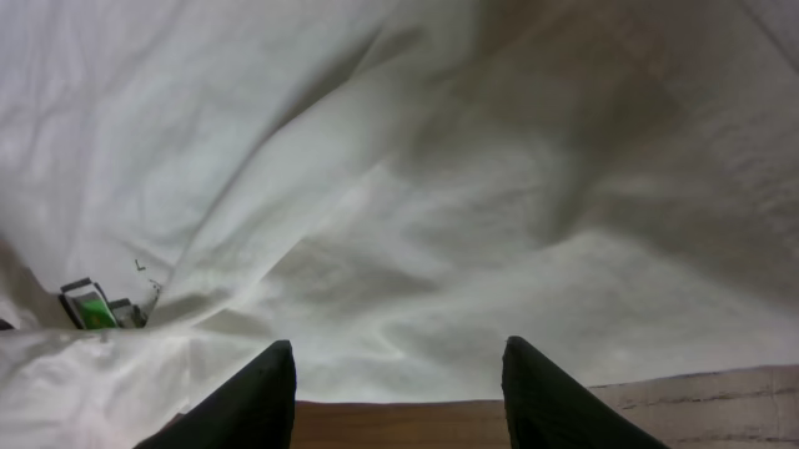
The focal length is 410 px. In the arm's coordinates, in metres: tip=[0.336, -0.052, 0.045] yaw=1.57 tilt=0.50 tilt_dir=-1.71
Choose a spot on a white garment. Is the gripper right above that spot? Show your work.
White garment: pixel (403, 182)
Spot straight below the gripper: (472, 273)
Error right in the picture ≈ -0.027 m
Error up in the picture ≈ 0.028 m
Picture right, in the arm's axes = (cos(yaw), sin(yaw)) = (cos(1.57), sin(1.57)) = (0.001, 1.000)
Picture up, in the arm's axes = (-sin(yaw), cos(yaw)) = (-1.000, 0.001)
Move = error right · picture right + error up · picture up = -0.027 · (0.001, 1.000) + 0.028 · (-1.000, 0.001) = (-0.028, -0.027) m
Goal = tip + move = (0.336, -0.052) + (-0.028, -0.027) = (0.308, -0.079) m
Length of the move = √((-0.028)² + (-0.027)²) = 0.039 m
Lined up (within 0.02 m)? 0.039 ≥ 0.02, so no
